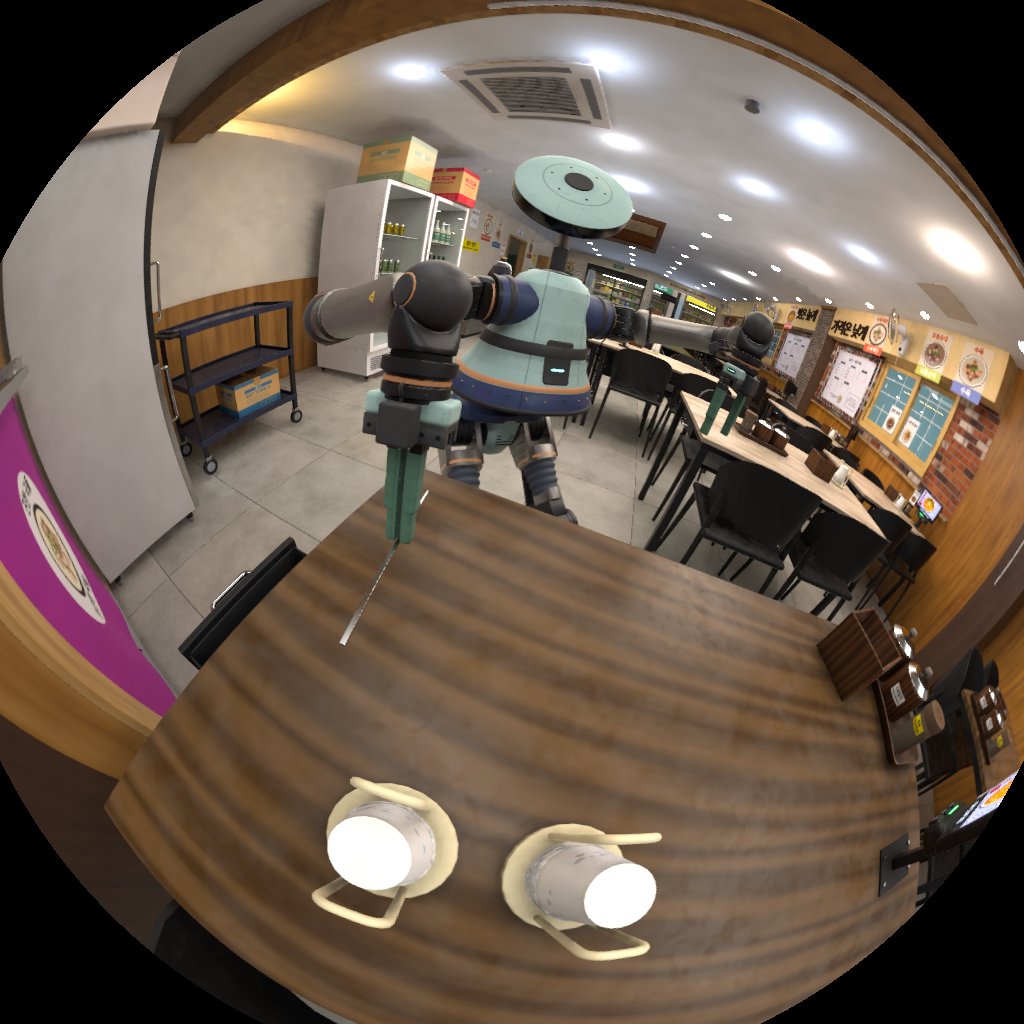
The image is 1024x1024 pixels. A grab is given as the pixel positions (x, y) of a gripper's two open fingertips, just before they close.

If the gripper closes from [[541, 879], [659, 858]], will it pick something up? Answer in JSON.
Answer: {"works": true}

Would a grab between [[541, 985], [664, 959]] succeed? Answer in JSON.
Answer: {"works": false, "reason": "misses"}

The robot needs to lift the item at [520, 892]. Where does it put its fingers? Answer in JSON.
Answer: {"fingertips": [[543, 941], [659, 883]]}

